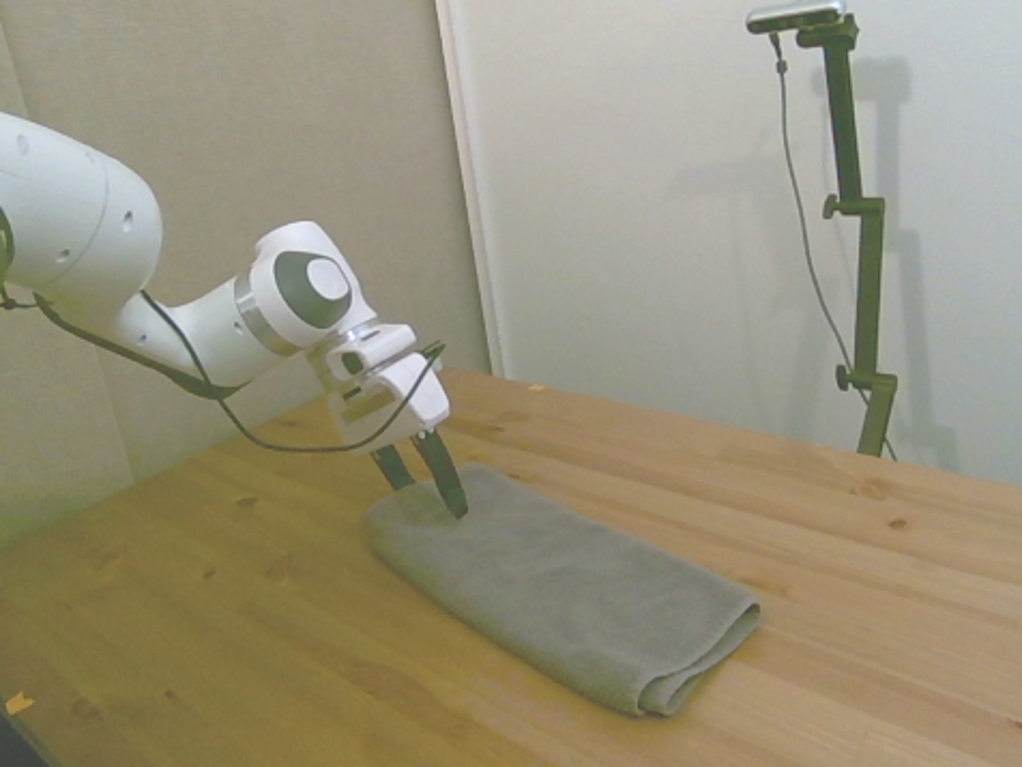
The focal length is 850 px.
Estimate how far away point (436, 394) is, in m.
0.84
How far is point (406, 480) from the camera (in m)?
0.94
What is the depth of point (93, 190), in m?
0.58
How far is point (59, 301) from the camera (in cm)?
62.2
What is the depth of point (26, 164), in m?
0.54
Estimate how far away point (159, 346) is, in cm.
76.0
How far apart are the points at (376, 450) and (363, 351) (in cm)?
15.8
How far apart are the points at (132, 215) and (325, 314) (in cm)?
23.3
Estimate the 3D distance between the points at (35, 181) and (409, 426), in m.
0.42
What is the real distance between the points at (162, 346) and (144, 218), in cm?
18.9
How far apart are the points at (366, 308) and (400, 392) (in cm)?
11.8
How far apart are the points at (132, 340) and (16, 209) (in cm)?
22.1
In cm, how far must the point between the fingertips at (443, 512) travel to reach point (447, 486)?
6.0
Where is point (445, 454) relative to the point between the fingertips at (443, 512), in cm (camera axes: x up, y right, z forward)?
7.1, 0.6, -4.0
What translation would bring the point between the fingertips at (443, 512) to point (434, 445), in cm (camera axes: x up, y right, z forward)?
8.1, -0.4, -4.6
